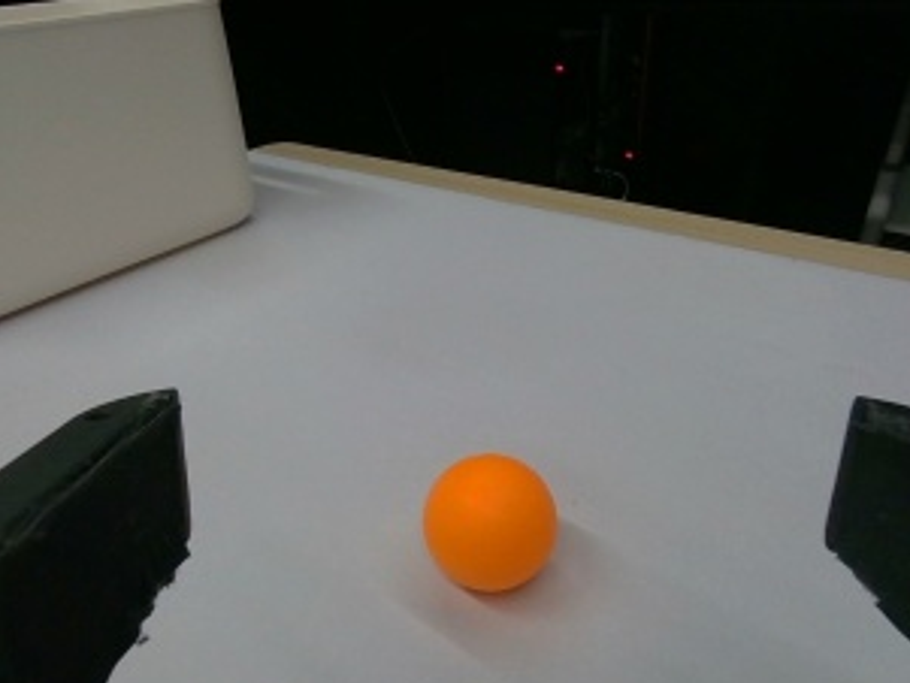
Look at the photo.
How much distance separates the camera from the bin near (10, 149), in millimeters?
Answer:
The bin near (10, 149) sits about 346mm away.
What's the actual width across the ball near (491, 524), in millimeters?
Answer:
Looks like 39mm.
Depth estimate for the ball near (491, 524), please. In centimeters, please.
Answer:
I'd estimate 18.4cm.
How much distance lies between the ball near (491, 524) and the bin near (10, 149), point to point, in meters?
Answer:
Roughly 0.332m.
